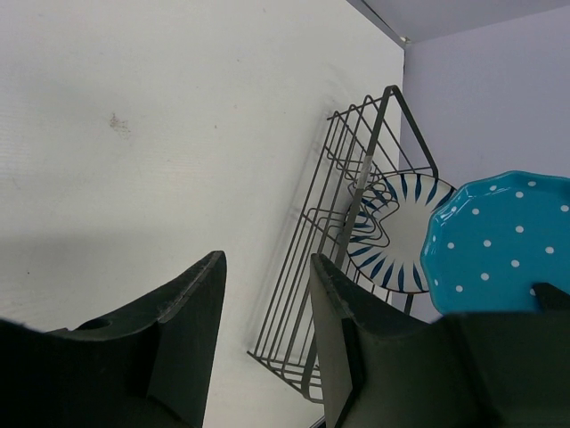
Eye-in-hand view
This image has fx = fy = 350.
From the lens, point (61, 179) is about 27 centimeters away.
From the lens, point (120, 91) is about 30 centimeters away.
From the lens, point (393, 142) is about 73 centimeters away.
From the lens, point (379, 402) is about 6 centimeters away.
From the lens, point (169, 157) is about 34 centimeters away.
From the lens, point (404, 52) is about 81 centimeters away.
